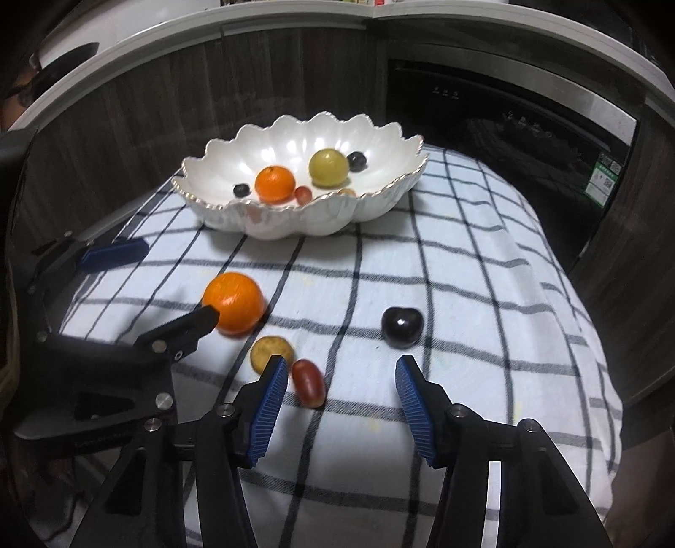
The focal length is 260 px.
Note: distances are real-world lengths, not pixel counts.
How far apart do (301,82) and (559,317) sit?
66.3 cm

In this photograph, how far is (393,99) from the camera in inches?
21.22

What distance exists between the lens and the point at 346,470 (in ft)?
0.385

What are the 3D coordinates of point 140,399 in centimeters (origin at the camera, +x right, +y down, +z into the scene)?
(-7.5, 4.1, 6.9)

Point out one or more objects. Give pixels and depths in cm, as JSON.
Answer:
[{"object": "bowl", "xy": [295, 219], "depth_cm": 18.6}]

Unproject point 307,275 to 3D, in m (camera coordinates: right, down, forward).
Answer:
(-0.027, -0.012, 0.214)

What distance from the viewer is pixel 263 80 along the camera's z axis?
422 mm

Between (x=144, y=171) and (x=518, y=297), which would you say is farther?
(x=144, y=171)

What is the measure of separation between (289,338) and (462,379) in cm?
12.0

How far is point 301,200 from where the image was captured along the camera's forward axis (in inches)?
10.33

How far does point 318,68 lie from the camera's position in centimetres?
45.6

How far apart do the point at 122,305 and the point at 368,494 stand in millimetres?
266

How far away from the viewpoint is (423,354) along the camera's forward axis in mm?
163

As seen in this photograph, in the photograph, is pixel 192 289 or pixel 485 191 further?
pixel 485 191

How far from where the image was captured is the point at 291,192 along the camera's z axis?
0.887 ft

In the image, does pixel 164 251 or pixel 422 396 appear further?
pixel 164 251

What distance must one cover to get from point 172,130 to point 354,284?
545 mm

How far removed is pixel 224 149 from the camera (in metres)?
0.303
